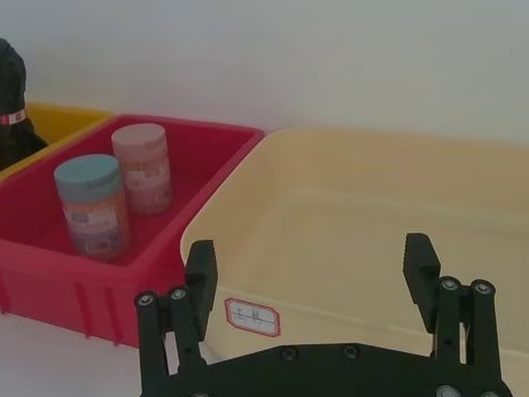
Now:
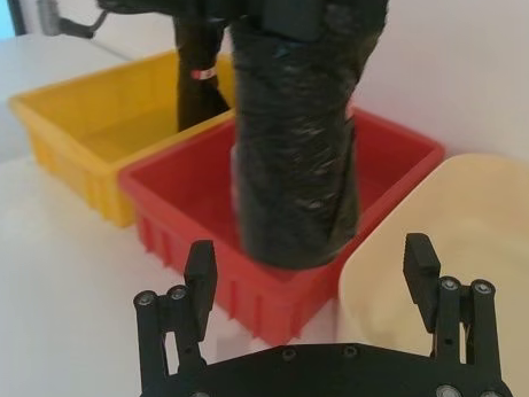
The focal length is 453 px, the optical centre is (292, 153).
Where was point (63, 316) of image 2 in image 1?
out of view
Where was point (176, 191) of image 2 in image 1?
[4, 234]
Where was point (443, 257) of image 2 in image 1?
[286, 223]
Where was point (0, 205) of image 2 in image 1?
out of view
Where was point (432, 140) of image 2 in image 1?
[251, 128]
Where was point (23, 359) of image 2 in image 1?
out of view
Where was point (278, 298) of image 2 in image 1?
[126, 280]
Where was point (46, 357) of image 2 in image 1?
out of view
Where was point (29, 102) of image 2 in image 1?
out of view
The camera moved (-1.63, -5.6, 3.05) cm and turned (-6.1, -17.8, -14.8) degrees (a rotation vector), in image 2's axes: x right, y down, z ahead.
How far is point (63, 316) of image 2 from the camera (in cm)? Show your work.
Same point in image 1: out of view, so can't triangulate
Estimated depth ≈ 32.7 cm
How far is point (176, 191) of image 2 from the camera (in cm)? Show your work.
Same point in image 1: (4, 234)
Lens distortion: small
Without the rotation = (4, 234) rotated by (6.1, 17.8, 14.8) degrees = (170, 129)
Parallax in y = 129 - 191 = -62 px
Pixels from centre = 129 - 153 = -24 px
Depth = (focal length × move down - pixels from centre × move ahead) / parallax = (453 × (-5.6) - (-24) × 3.05) / (-62) = (-2536.8 - (-73.2)) / (-62) = -2463.6 / (-62) = 39.7 cm
